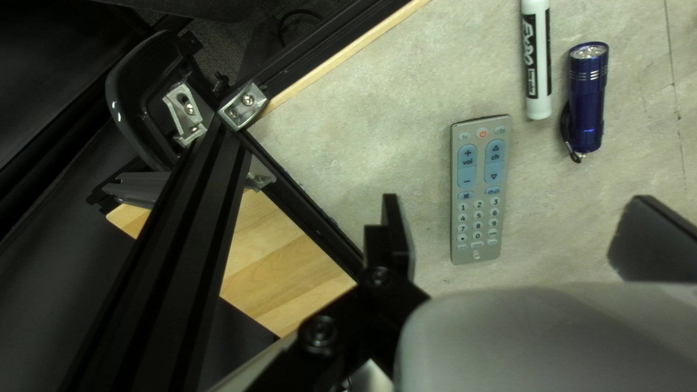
width check, the remote vs 5 inches: is it wider No
Compare the white marker with the remote: which one is closer to the camera? white marker
Work out how far the shiny blue flashlight is from the camera's viewpoint. (in inches) 11.6
